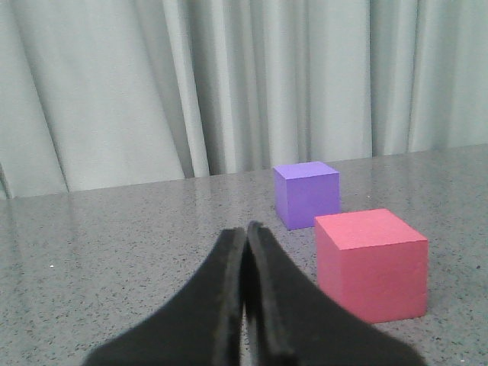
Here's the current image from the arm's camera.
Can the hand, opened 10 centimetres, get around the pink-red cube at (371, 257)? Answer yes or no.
Yes.
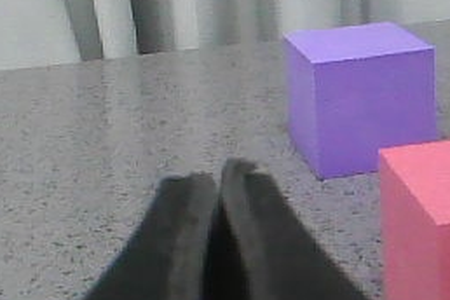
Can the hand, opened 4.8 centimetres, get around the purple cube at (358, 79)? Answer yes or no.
No.
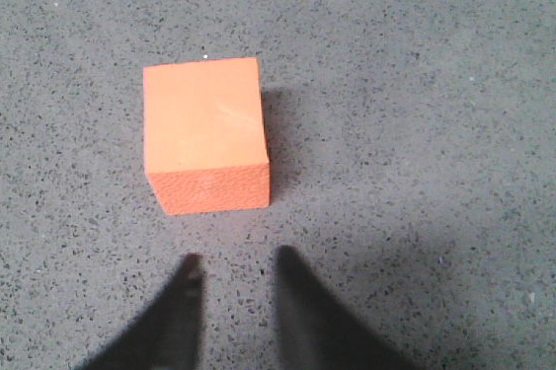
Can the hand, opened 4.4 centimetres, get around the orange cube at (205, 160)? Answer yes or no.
No.
